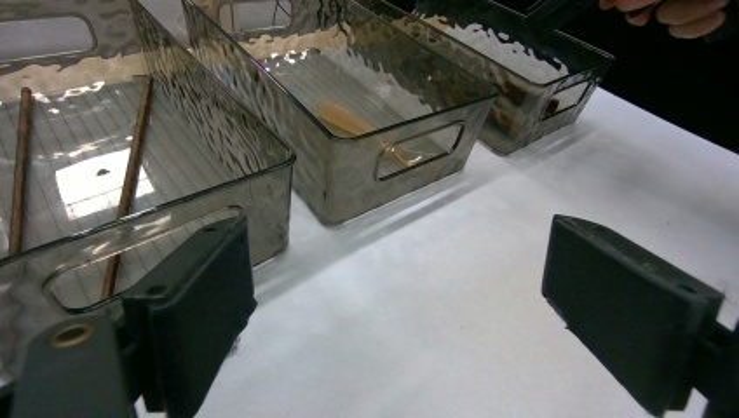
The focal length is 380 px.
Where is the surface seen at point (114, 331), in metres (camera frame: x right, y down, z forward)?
(-0.041, 0.020, 0.061)

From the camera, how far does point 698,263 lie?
300 millimetres

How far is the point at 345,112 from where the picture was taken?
357 mm

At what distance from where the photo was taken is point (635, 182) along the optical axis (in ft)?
1.217

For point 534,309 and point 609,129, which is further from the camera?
point 609,129

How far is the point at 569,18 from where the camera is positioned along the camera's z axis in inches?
12.20

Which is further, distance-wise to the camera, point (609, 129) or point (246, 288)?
point (609, 129)

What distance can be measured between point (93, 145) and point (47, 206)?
2.56 inches

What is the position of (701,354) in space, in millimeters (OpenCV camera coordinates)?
(57, 25, 64)

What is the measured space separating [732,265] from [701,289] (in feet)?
1.126

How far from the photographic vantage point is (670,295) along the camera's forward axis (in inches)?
2.55

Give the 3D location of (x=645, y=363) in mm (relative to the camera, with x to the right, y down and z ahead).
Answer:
(53, 29, 71)

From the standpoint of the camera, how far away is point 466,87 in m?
0.306

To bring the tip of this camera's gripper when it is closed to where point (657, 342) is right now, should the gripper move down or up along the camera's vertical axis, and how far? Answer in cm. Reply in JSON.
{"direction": "down", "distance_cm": 1.8}

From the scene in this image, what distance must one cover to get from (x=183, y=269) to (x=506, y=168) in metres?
0.328

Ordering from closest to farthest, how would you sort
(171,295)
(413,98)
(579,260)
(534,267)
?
(171,295) < (579,260) < (534,267) < (413,98)

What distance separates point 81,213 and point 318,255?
15.3cm

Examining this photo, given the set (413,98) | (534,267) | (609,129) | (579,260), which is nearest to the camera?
(579,260)

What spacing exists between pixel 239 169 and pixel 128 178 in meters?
0.076

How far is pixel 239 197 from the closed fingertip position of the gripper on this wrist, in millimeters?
102

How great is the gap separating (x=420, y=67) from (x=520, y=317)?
22.6 centimetres

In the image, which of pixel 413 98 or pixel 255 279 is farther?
pixel 413 98

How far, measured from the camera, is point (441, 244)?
27.1cm

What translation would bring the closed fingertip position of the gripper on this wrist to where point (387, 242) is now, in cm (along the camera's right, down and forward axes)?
(0.3, 1.8, 15.2)

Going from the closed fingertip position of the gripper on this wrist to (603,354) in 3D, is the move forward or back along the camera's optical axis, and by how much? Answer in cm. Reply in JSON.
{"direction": "back", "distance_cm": 3.2}

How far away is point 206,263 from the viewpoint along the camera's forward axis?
2.99 inches

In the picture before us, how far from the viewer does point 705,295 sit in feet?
0.206
